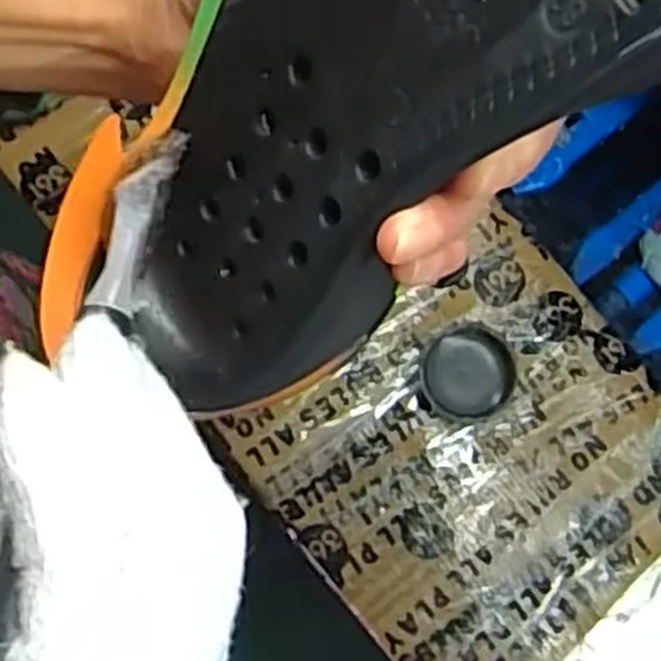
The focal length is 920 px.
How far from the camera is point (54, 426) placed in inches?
8.45

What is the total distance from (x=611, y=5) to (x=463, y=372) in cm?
40.3

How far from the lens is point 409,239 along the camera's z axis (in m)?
0.21

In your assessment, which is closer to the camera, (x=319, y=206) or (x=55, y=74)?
(x=319, y=206)

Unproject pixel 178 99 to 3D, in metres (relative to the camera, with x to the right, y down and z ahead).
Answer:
(-0.042, -0.064, 0.260)

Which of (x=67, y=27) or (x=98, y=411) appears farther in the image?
(x=67, y=27)

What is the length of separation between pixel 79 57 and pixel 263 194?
0.08 metres

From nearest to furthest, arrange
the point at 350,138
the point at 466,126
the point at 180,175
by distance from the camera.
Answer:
the point at 466,126 → the point at 350,138 → the point at 180,175

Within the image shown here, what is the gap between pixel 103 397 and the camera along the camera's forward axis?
8.84 inches

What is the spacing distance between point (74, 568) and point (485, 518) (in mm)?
407

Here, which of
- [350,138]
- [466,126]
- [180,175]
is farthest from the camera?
[180,175]

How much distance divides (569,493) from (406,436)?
11.0 cm

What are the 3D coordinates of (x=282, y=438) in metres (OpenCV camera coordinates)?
(-0.029, 0.068, 0.579)

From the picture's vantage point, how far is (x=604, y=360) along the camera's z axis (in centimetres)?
58.5

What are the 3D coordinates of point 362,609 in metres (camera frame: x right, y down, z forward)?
(0.020, 0.171, 0.564)

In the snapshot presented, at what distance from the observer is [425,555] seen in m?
0.57

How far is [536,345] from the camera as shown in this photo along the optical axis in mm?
587

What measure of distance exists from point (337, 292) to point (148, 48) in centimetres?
10.1

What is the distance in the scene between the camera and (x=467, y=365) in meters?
0.57

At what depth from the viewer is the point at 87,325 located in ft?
0.75

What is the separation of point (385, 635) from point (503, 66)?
17.25 inches

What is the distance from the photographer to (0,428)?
0.21 m

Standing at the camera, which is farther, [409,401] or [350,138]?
[409,401]
